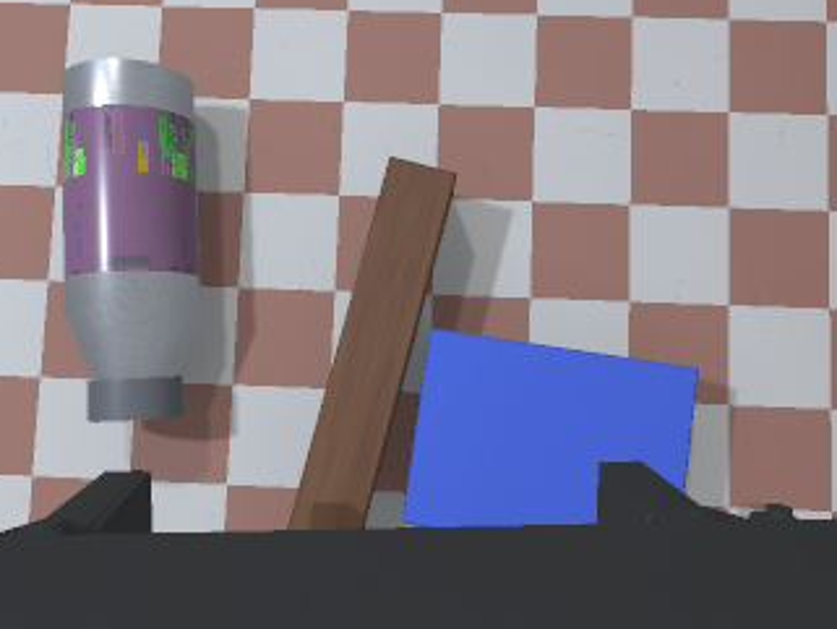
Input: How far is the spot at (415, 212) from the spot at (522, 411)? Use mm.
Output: 71
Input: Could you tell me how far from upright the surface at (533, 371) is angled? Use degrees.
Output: 90
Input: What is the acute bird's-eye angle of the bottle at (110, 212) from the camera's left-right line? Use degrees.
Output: 87
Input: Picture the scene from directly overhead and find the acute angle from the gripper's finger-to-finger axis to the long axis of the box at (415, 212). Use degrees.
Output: 74
